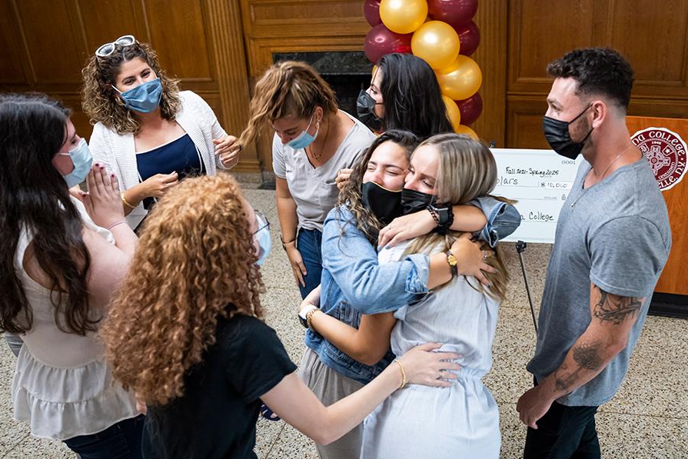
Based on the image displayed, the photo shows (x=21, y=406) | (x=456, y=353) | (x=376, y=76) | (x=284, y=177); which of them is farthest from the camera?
(x=284, y=177)

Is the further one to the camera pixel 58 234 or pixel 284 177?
pixel 284 177

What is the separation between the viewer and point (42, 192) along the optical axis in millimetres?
1471

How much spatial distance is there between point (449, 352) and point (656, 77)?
3833mm

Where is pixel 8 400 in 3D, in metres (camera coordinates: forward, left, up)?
(3.02, 1.68, -0.86)

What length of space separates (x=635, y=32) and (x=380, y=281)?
153 inches

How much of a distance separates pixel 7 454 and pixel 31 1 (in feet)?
15.3

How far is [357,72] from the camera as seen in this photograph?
16.4 feet

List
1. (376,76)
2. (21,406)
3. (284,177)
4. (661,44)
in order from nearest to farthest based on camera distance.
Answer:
(21,406)
(376,76)
(284,177)
(661,44)

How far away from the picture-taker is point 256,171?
18.8 ft

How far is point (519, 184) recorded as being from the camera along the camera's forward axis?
2999 mm

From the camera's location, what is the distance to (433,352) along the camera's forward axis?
4.66ft

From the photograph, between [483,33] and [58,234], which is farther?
[483,33]

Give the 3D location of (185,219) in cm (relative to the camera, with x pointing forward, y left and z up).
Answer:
(116, 30, 2)

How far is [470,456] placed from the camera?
54.2 inches

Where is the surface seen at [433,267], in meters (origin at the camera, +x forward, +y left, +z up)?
(1.38, -0.20, -0.09)

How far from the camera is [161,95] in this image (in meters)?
2.50

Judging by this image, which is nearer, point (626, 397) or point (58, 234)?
point (58, 234)

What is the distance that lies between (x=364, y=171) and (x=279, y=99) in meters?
0.53

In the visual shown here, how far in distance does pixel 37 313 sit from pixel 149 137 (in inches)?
44.3

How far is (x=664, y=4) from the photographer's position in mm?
4194

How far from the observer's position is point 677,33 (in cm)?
422

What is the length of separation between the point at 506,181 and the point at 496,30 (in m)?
2.03
